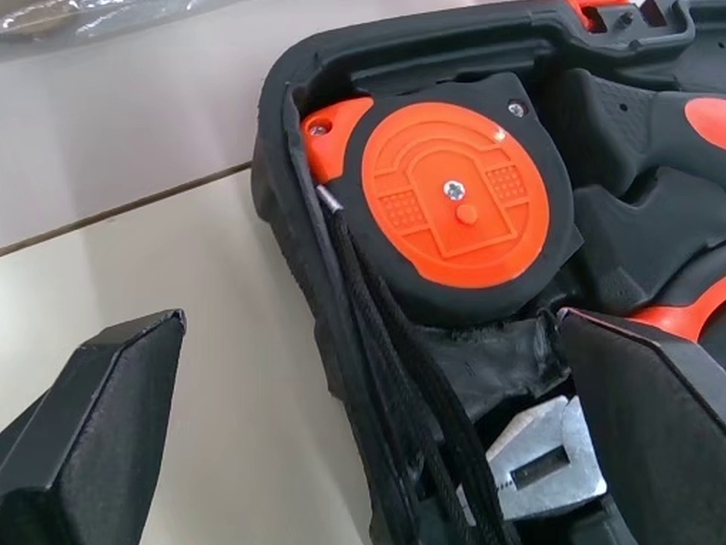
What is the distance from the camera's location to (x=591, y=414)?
94mm

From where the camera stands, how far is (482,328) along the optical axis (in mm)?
126

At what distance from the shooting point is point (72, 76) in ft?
0.467

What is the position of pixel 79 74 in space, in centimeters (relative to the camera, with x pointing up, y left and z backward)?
(5.1, 7.3, -14.3)

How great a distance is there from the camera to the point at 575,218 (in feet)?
0.480

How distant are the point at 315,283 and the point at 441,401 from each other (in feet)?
0.108

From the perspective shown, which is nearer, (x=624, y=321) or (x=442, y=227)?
(x=624, y=321)

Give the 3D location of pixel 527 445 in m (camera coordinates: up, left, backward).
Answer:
(-0.036, -0.034, -0.117)

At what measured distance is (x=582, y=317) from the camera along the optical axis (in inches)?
3.98

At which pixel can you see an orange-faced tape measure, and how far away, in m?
(464, 204), 0.127 m

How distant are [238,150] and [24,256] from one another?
0.191 feet

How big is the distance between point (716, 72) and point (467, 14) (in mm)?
86

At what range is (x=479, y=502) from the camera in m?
0.105

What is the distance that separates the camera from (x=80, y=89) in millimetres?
141

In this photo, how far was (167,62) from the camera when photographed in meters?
0.154

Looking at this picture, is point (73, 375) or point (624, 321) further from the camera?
point (624, 321)

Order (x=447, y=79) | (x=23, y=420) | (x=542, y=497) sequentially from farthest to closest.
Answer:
1. (x=447, y=79)
2. (x=542, y=497)
3. (x=23, y=420)

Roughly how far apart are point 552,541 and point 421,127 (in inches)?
3.66
